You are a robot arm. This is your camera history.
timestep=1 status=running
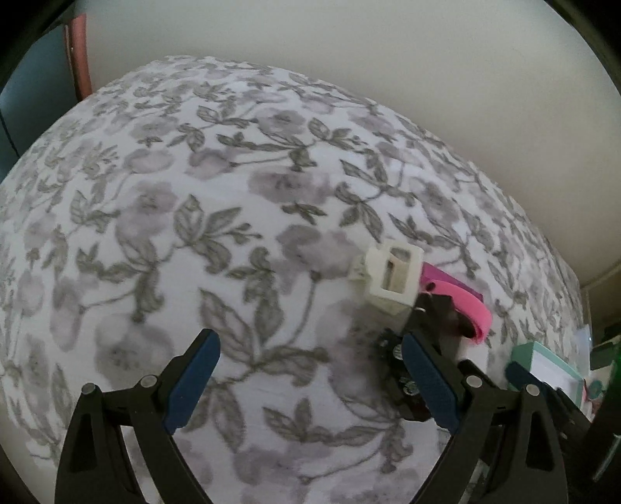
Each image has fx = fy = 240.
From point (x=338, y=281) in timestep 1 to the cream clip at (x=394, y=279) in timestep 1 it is 0.043 meters.
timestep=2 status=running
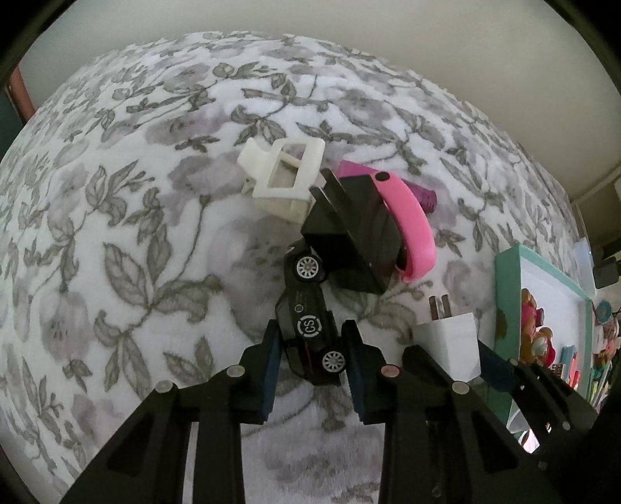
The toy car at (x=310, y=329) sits 0.103 meters from the camera.
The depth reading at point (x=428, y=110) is 0.226 meters.
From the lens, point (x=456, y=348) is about 0.112 meters away.
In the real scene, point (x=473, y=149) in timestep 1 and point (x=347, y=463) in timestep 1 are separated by 0.514 meters, point to point.
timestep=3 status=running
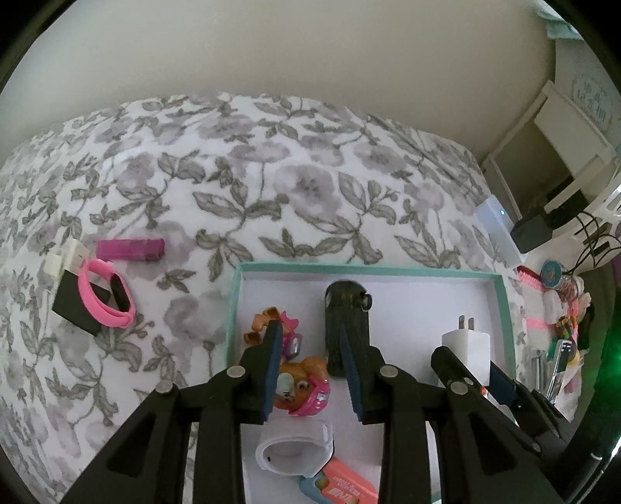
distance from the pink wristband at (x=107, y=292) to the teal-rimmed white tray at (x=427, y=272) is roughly 0.289 meters
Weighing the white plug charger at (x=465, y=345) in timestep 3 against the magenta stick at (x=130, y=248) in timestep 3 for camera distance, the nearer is the white plug charger.
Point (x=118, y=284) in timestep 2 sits 0.119 meters from the camera.
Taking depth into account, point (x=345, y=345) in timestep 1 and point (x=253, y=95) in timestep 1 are 0.350 meters apart.
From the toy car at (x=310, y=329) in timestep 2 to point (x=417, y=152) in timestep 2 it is 0.190 meters.
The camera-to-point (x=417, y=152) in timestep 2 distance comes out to 0.191 meters.
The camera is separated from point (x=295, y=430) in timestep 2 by 0.113 meters.
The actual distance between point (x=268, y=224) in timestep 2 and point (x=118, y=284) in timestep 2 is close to 0.109 meters.
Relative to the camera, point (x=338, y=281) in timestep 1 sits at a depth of 0.181 meters.
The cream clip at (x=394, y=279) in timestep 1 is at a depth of 0.171 meters.
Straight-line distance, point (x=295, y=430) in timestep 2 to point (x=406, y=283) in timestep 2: 0.116 meters.
